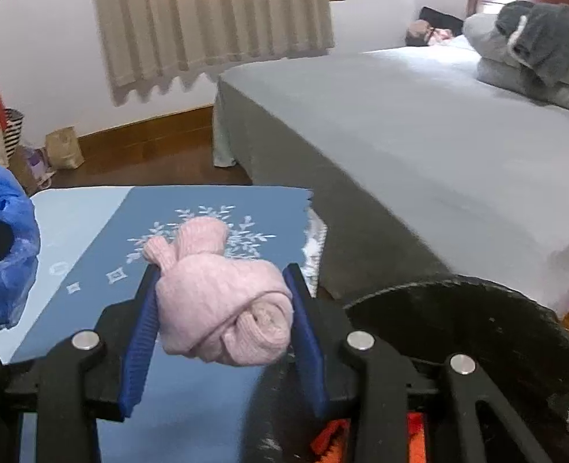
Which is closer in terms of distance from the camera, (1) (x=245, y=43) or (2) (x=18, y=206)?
(2) (x=18, y=206)

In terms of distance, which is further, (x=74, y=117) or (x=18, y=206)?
(x=74, y=117)

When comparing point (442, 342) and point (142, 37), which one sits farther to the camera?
point (142, 37)

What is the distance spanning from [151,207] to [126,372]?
545mm

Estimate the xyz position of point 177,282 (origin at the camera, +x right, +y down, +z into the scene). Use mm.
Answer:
(-32, 16, 104)

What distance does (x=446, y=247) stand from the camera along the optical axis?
0.547m

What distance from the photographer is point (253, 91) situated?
1.368 metres

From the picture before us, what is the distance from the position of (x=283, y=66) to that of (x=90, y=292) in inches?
58.71

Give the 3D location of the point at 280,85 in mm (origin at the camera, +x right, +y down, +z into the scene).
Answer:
(-5, -582, 1329)

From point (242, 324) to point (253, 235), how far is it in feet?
1.341

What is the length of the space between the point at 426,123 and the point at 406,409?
1.007 meters

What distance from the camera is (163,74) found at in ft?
6.474

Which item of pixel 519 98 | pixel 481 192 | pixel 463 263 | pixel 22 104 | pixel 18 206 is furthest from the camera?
pixel 22 104

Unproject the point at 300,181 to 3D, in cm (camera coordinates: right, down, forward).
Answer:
(5.0, -14.8, 104.6)

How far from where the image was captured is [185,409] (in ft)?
0.950

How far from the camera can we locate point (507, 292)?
340mm

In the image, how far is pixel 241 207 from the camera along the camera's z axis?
1.841 feet

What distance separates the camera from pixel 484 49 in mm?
1281

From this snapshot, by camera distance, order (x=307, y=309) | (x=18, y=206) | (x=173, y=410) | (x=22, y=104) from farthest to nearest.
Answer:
(x=22, y=104)
(x=173, y=410)
(x=18, y=206)
(x=307, y=309)

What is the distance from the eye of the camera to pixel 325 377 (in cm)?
7.2

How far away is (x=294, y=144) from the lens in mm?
1033

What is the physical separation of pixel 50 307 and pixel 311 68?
1.512 metres

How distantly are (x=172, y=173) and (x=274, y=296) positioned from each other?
1905mm
